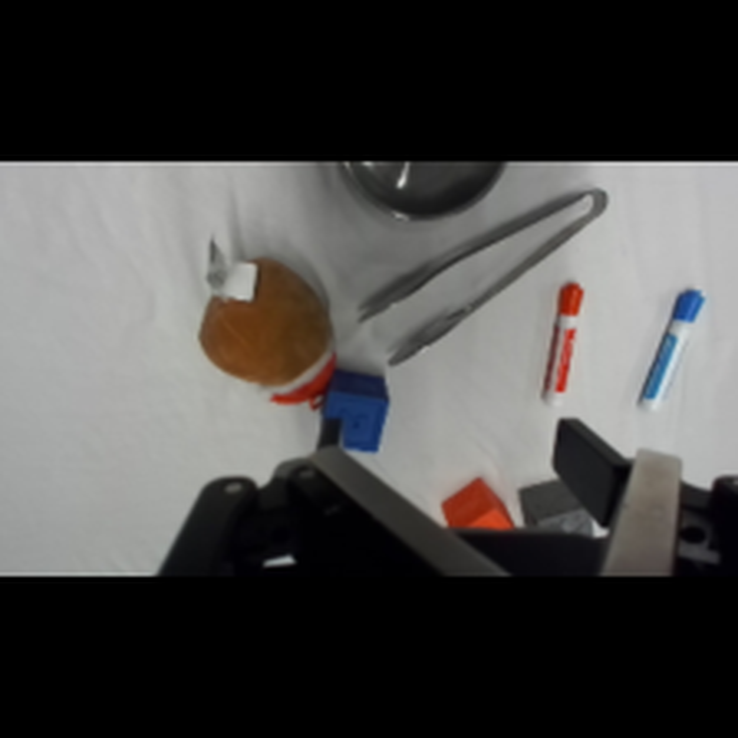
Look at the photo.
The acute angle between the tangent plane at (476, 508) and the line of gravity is 17°.
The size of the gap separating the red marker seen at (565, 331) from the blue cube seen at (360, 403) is 6 inches.
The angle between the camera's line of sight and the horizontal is 70°.
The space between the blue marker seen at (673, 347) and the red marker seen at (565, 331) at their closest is 3 inches.
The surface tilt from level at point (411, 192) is 10°.
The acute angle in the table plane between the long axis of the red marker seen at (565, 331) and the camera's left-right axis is 89°.
